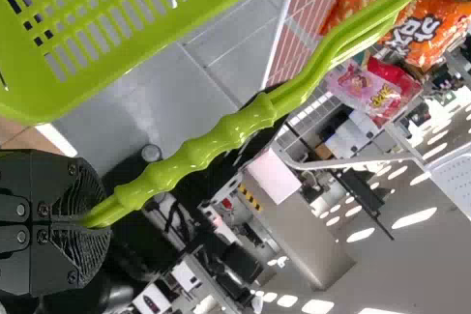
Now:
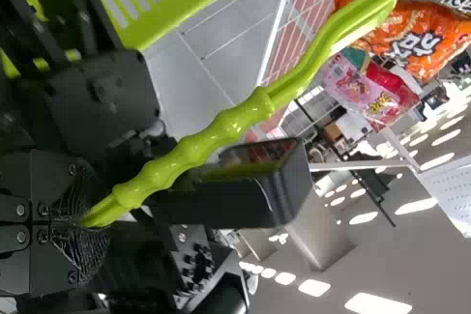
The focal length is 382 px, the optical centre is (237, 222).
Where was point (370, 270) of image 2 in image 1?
[373, 284]
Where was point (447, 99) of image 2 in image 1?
[430, 117]
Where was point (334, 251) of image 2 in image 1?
[334, 270]
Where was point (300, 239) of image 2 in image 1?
[300, 260]
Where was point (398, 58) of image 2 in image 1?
[400, 46]
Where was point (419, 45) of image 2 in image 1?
[420, 30]
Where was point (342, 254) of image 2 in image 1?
[343, 272]
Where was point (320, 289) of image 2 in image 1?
[324, 308]
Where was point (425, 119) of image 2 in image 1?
[410, 136]
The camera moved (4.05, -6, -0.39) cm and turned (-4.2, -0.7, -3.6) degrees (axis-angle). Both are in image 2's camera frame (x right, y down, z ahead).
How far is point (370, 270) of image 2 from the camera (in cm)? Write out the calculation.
Same point in image 1: (373, 284)
Lens distortion: small
Without the rotation = (373, 284) rotated by (4.2, 0.7, 3.6) degrees = (374, 264)
Disparity in y = 264 − 270 = -6 px, too small to triangulate
Depth ≈ 478.5 cm
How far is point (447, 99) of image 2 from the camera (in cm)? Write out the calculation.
Same point in image 1: (430, 117)
Lens distortion: small
Without the rotation = (430, 117) rotated by (4.2, 0.7, 3.6) degrees = (448, 98)
Disparity in x = 448 − 447 = 1 px, too small to triangulate
Depth ≈ 775.2 cm
